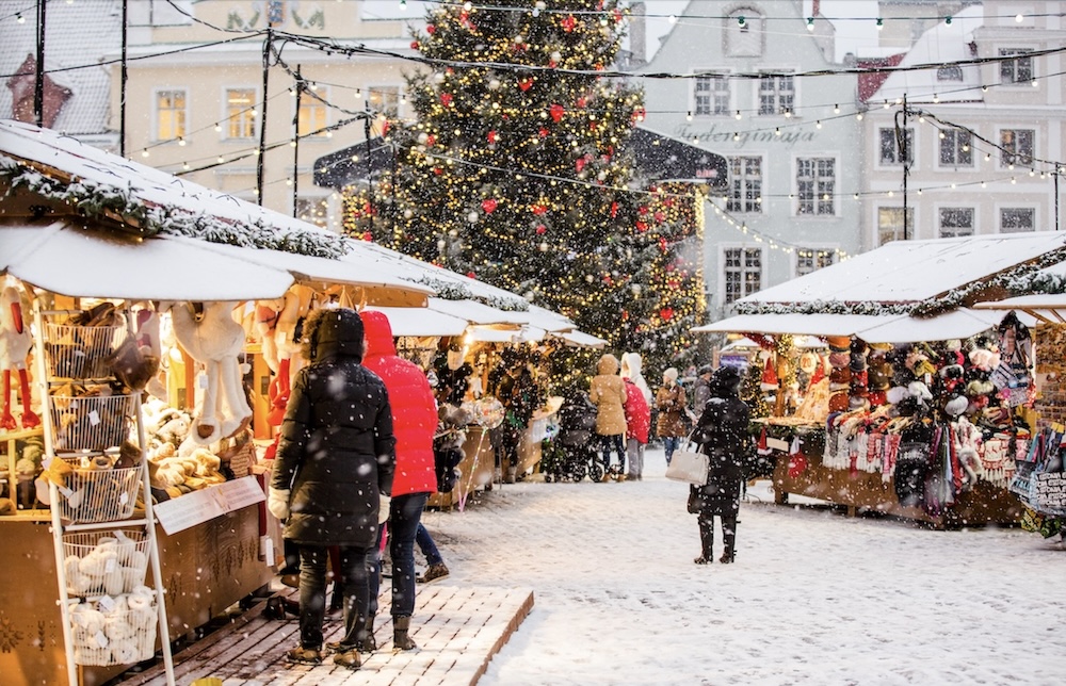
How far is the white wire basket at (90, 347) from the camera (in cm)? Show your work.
Endpoints: (44, 337), (125, 337)
True span ≈ 36.8 cm
Apparent span = 125 - 44 = 81 px
Focal length ≈ 1320 px
Distance = focal length · true span / apparent span = 1320 · 36.8 / 81 = 599.7 cm
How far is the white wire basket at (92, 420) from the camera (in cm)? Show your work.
Endpoints: (49, 420), (131, 419)
True span ≈ 36.8 cm
Apparent span = √((131 - 49)² + (420 - 419)²) = 82 px
Distance = focal length · true span / apparent span = 1320 · 36.8 / 82 = 592.4 cm
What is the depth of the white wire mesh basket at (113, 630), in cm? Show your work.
Endpoints: (72, 634), (156, 634)
True span ≈ 37.2 cm
Apparent span = 156 - 72 = 84 px
Distance = focal length · true span / apparent span = 1320 · 37.2 / 84 = 584.6 cm
